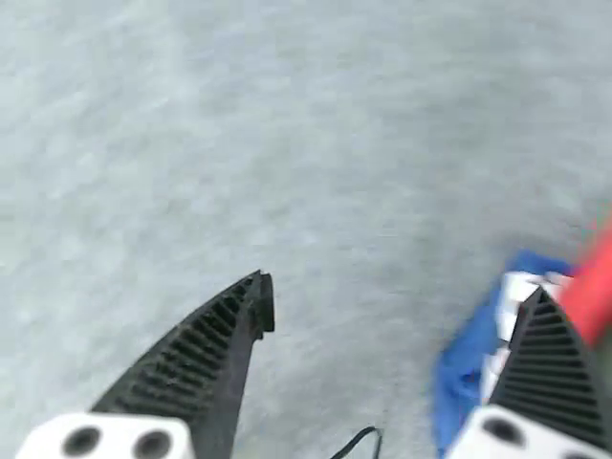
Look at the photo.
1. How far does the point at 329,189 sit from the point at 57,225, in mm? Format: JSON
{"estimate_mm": 176}
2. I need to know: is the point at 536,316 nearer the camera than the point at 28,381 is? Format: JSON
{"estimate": true}
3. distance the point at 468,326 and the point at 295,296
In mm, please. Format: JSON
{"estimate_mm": 111}
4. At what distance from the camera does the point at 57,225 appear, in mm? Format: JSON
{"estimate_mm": 280}
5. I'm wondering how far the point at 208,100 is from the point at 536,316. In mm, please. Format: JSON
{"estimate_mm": 230}
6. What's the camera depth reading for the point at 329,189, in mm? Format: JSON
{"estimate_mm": 282}
